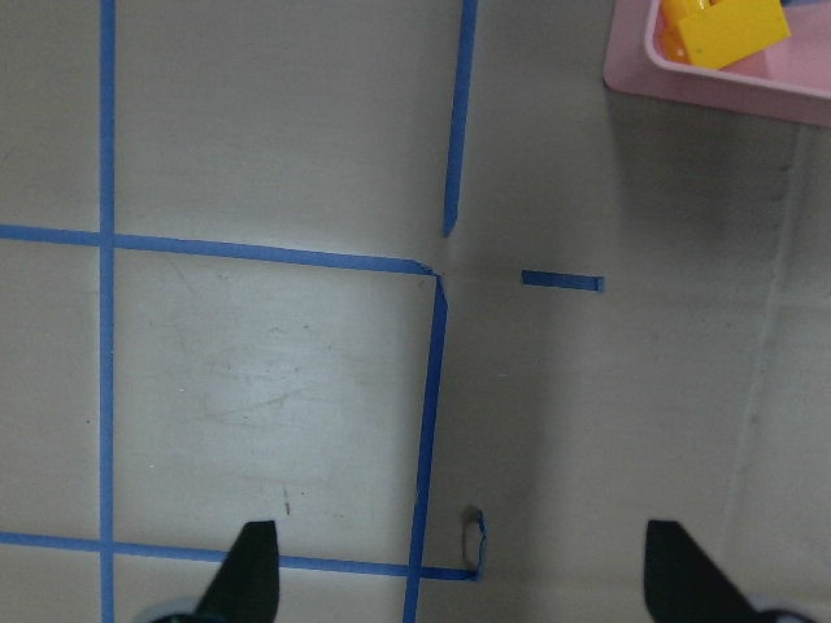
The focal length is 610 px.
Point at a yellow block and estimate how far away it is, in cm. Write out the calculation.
Location: (714, 35)
Edges: (662, 34), (790, 34)
Size in pixels = 790 − 662 = 128 px
Physical size ≈ 7.8 cm
Depth = focal length × physical size / size in pixels = 610 × 7.8 / 128 = 37.2 cm
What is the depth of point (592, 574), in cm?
49.6
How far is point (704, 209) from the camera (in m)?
0.426
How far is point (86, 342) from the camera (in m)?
0.443
